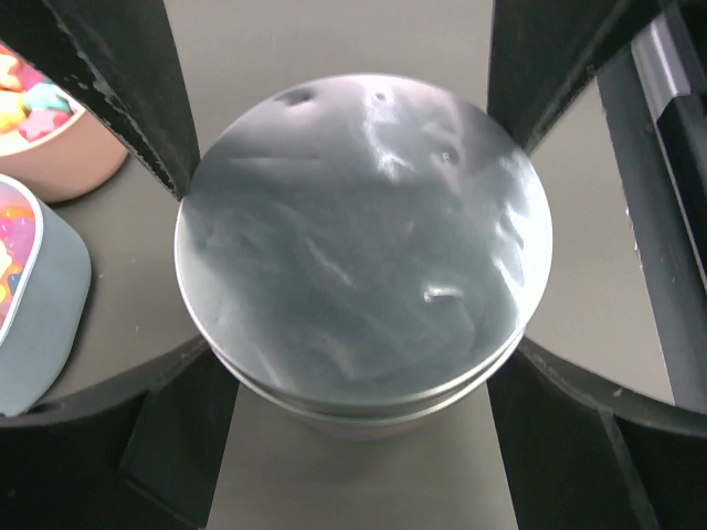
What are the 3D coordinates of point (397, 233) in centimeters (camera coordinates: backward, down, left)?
(-8.7, -0.6, -0.8)

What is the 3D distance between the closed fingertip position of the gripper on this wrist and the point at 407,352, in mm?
71

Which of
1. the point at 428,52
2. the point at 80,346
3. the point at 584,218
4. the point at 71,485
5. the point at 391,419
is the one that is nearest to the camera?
the point at 71,485

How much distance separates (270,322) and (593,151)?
212mm

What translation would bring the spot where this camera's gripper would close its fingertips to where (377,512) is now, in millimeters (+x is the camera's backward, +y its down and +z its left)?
(-10, 73, -6)

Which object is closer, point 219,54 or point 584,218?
point 584,218

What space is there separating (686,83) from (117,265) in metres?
0.320

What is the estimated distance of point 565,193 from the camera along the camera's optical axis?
0.704 feet

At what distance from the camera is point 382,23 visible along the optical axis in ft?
0.891

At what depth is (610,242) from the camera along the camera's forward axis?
20.3cm

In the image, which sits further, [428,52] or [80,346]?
[428,52]

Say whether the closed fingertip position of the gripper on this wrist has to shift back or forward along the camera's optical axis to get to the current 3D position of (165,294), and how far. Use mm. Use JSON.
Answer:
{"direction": "forward", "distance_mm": 48}

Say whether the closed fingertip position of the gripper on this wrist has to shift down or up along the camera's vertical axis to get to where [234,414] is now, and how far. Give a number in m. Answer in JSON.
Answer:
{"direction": "down", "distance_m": 0.042}

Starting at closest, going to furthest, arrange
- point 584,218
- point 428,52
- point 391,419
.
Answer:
point 391,419, point 584,218, point 428,52

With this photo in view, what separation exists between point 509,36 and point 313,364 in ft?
0.283

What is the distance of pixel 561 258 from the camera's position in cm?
20.0

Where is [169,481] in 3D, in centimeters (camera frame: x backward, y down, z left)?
(-9.3, 4.7, 4.1)

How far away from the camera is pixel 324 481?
164mm

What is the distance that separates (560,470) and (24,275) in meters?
0.181

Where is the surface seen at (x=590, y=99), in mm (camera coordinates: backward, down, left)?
(-240, -93, -130)

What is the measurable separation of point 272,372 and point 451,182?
52 millimetres

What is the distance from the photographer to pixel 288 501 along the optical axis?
0.162 m

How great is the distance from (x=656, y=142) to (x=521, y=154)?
0.210 m

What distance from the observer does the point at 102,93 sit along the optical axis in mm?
70

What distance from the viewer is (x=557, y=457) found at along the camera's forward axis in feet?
0.296

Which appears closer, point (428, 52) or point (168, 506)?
point (168, 506)

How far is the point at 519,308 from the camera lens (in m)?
0.081
